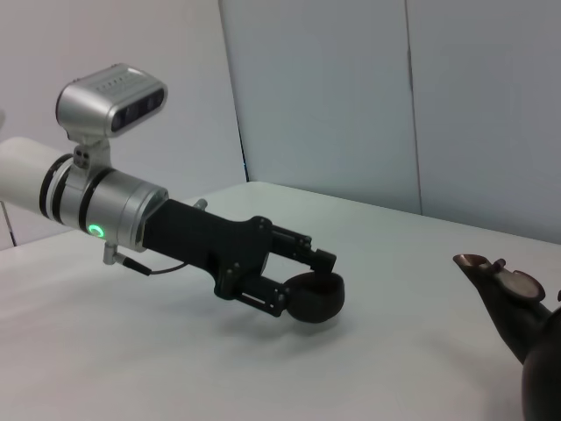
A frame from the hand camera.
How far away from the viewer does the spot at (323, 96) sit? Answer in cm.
The depth is 78.0 cm.
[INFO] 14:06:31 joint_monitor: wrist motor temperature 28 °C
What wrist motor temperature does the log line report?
The log line reports a wrist motor temperature of 28 °C.
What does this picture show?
A robot arm with a silver camera mounted on it holds a dark, rounded object over a white surface, with pale panels behind and part of a dark gripper at the right edge.
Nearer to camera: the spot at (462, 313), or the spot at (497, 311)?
the spot at (497, 311)
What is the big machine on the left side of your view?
It is a robot arm with a gripper.
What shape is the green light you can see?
The green light is ring-shaped.
